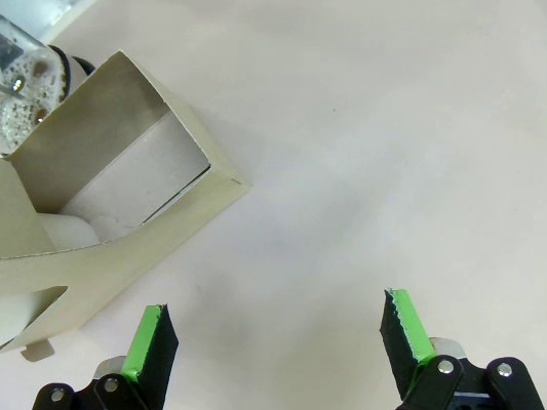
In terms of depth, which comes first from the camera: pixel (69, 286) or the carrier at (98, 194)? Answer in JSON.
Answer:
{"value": "pixel (69, 286)"}
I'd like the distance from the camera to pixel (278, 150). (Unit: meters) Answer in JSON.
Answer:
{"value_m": 0.246}
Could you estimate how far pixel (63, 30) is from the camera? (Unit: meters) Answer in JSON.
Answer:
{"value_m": 0.284}
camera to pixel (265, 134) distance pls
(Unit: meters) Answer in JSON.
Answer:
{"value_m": 0.249}
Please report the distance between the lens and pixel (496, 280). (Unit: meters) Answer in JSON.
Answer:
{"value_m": 0.218}
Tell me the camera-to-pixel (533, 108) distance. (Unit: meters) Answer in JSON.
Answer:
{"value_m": 0.223}
